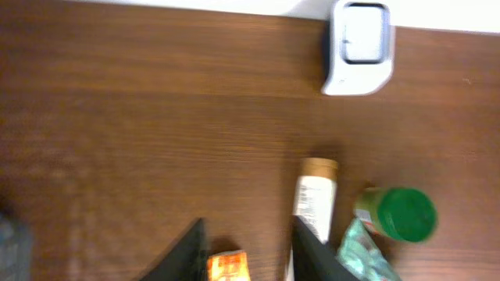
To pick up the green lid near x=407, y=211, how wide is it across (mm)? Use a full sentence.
In reality, the green lid near x=407, y=211 is 70 mm wide.

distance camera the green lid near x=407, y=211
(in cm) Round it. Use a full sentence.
The depth of the green lid near x=407, y=211 is 31 cm.

